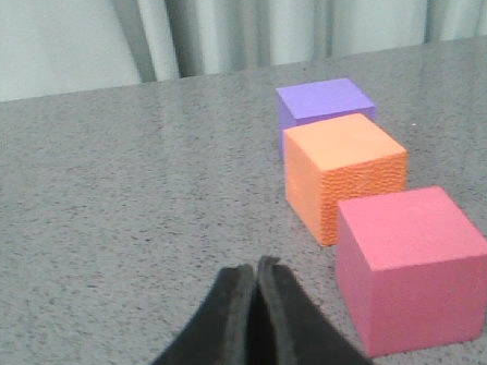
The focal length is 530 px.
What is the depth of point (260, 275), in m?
0.114
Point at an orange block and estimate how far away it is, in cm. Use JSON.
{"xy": [338, 158], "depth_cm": 33.1}
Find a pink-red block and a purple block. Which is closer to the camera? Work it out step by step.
Pink-red block: at (413, 267), depth ~ 24.5 cm
Purple block: at (309, 102), depth ~ 40.8 cm
Depths: 24.5 < 40.8
Answer: pink-red block
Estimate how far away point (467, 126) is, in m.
0.476
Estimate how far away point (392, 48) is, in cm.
66.1
